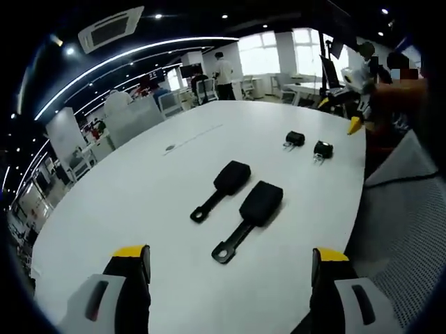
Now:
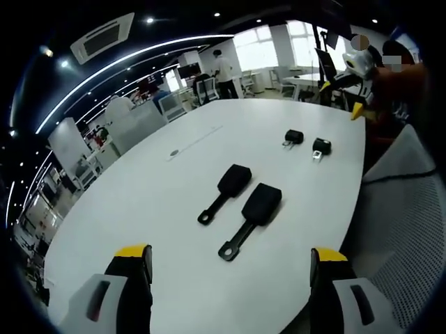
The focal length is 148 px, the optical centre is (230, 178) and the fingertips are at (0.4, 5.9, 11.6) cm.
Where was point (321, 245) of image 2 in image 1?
[323, 245]
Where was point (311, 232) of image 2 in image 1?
[313, 235]
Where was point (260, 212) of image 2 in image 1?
[260, 211]
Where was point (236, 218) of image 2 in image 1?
[233, 216]
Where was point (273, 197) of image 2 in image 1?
[274, 196]
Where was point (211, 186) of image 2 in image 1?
[207, 183]
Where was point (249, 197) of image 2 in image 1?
[248, 196]
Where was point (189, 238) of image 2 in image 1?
[181, 237]
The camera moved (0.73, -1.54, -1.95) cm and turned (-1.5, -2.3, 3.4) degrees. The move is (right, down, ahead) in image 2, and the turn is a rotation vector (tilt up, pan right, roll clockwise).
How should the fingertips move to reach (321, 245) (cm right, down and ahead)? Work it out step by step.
In image 1: (323, 245)
Lens distortion: too large to triangulate
Depth ≈ 18.8 cm
Right of the camera ≈ 14.8 cm
Down from the camera ≈ 10.8 cm
Offset = (right, down, depth) − fingertips = (14.8, 10.8, 18.8) − (0.4, 5.9, 11.6) = (14.4, 4.9, 7.2) cm
Between the fingers? no
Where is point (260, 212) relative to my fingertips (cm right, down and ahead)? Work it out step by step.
In image 1: (260, 211)
Lens distortion: small
Without the rotation = (260, 211) rotated by (1.5, 2.3, -3.4) degrees = (268, 205)
Parallax in x = 268 − 260 = 8 px, too small to triangulate
Depth ≈ 24.3 cm
Right of the camera ≈ 5.1 cm
Down from the camera ≈ 5.9 cm
Offset = (right, down, depth) − fingertips = (5.1, 5.9, 24.3) − (0.4, 5.9, 11.6) = (4.7, 0.0, 12.7) cm
Between the fingers? no
